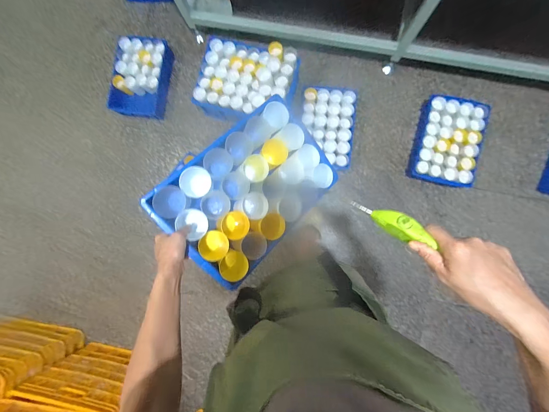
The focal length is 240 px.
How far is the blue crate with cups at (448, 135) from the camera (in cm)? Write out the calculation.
Edges: (459, 97), (437, 184)
True span: about 43.3 cm
Apparent span = sqrt((459 - 437)^2 + (184 - 97)^2) = 90 px
Depth = focal length * true span / apparent span = 240 * 43.3 / 90 = 115.5 cm
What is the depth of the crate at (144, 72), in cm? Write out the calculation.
Edges: (148, 37), (134, 116)
True span: about 43.9 cm
Apparent span = sqrt((148 - 134)^2 + (116 - 37)^2) = 80 px
Depth = focal length * true span / apparent span = 240 * 43.9 / 80 = 131.7 cm
